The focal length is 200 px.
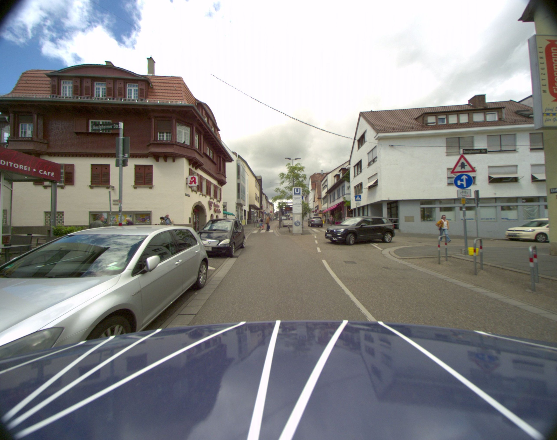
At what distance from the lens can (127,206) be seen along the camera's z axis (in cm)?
1417

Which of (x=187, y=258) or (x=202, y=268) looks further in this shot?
(x=202, y=268)

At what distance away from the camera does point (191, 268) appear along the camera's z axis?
3.87 metres

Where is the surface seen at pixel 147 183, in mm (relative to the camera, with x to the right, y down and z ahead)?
(-9488, -2614, 14359)

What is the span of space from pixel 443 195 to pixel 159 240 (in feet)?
71.5

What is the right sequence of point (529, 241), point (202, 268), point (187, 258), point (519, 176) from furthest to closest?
point (519, 176) → point (529, 241) → point (202, 268) → point (187, 258)

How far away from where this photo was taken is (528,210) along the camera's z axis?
16.8 m

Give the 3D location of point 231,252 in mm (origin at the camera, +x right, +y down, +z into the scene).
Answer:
(-1906, 1316, 8073)

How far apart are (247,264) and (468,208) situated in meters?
25.7

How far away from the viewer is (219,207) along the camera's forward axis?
72.8 ft

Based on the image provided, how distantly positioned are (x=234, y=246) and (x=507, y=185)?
23.2 metres

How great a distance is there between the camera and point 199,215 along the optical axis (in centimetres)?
1828

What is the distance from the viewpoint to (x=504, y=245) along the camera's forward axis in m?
12.3

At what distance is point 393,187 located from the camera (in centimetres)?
1786

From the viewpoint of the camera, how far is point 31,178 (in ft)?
23.0

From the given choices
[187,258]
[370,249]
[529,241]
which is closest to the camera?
[187,258]

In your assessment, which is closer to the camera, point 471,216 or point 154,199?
point 154,199

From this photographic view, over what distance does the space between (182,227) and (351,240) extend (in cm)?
1146

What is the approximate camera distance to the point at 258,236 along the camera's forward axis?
17858 mm

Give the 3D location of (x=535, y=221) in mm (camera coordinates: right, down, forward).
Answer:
(18842, 128, 14538)

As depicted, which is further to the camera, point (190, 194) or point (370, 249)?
point (190, 194)

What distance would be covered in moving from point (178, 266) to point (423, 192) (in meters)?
20.6

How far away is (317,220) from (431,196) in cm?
1380
